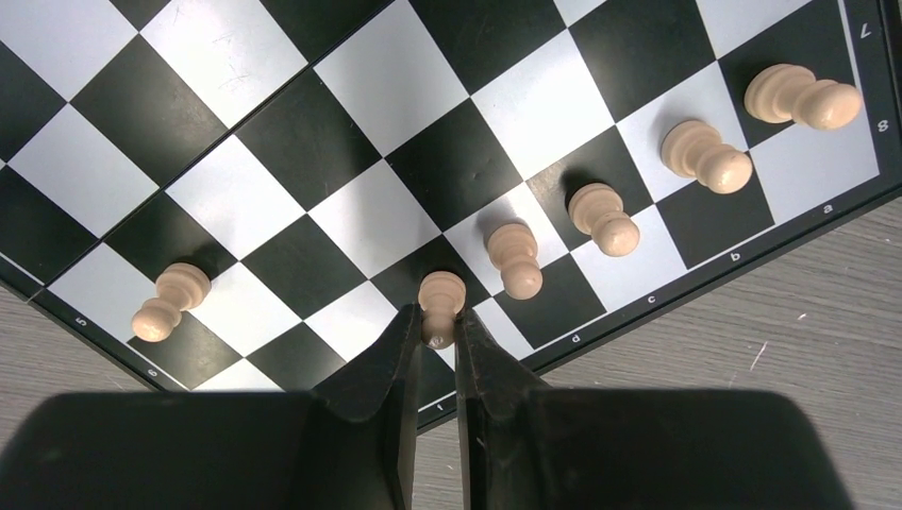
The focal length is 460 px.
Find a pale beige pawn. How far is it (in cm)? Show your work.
Location: (183, 282)
Edges: (136, 334), (199, 269)
Apparent size = √((199 - 136)² + (334 - 269)²) = 91 px
Physical size ≈ 2.8 cm
Distance = focal length · physical size / apparent size = 460 · 2.8 / 91 = 14.2 cm
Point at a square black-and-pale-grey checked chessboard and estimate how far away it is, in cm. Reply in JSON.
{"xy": [299, 146], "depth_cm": 13.8}
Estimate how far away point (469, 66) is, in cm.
12.8
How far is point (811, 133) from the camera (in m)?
0.140
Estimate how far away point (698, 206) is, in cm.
15.1
